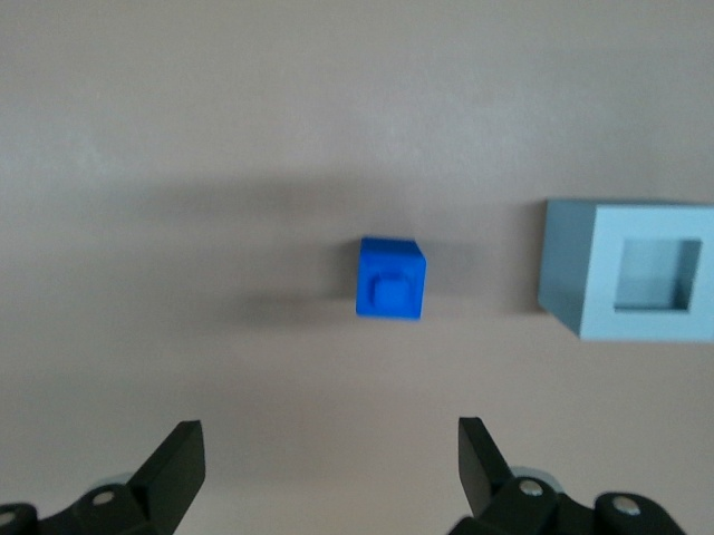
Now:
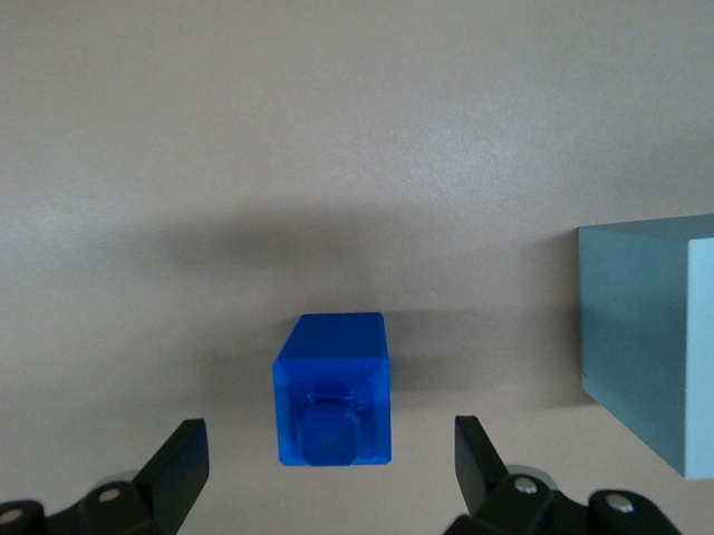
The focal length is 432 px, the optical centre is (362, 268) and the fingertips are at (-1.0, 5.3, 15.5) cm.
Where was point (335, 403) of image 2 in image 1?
[395, 279]
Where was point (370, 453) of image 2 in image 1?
[412, 308]
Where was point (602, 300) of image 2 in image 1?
[554, 244]
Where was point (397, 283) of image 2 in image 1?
[428, 223]
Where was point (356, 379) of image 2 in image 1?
[408, 267]
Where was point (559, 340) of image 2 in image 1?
[527, 269]
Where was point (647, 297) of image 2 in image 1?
[575, 239]
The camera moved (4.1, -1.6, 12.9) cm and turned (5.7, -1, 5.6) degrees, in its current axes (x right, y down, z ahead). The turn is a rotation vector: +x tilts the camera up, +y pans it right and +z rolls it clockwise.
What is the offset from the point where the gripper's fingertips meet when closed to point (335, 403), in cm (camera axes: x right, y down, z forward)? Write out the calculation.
Match in image 1: (395, 279)
Lens distortion: small
Without the rotation = (395, 279) rotated by (-5.7, 1, -5.6) degrees = (406, 319)
Parallax in y = 319 - 403 = -84 px
Pixels from centre = 319 - 268 = 51 px
Depth = (focal length × move down - pixels from centre × move ahead) / parallax = (432 × (-1.6) - 51 × 12.9) / (-84) = (-691.2 - 657.9) / (-84) = -1349.1 / (-84) = 16.1 cm
Right of the camera = (x - centre x) × depth / focal length = (335 - 362) × 16.1 / 432 = -1.0 cm
Down from the camera = (y - centre y) × depth / focal length = (403 - 268) × 16.1 / 432 = 5.0 cm
From the fingertips = (right, down, depth) - fingertips = (-1.0, 5.0, 16.1) - (-1.0, 5.3, 15.5) = (0.0, -0.3, 0.6) cm
Between the fingers? maybe
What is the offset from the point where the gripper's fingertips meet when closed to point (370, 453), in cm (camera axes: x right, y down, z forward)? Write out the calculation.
Match in image 1: (412, 308)
Lens distortion: small
Without the rotation = (412, 308) rotated by (-5.7, 1, -5.6) degrees = (426, 346)
Parallax in y = 346 - 453 = -107 px
Pixels from centre = 346 - 268 = 78 px
Depth = (focal length × move down - pixels from centre × move ahead) / parallax = (432 × (-1.6) - 78 × 12.9) / (-107) = (-691.2 - 1006.2) / (-107) = -1697.4 / (-107) = 15.9 cm
Right of the camera = (x - centre x) × depth / focal length = (370 - 362) × 15.9 / 432 = 0.3 cm
Down from the camera = (y - centre y) × depth / focal length = (453 - 268) × 15.9 / 432 = 6.8 cm
From the fingertips = (right, down, depth) - fingertips = (0.3, 6.8, 15.9) - (-1.0, 5.3, 15.5) = (1.3, 1.5, 0.4) cm
Between the fingers? maybe
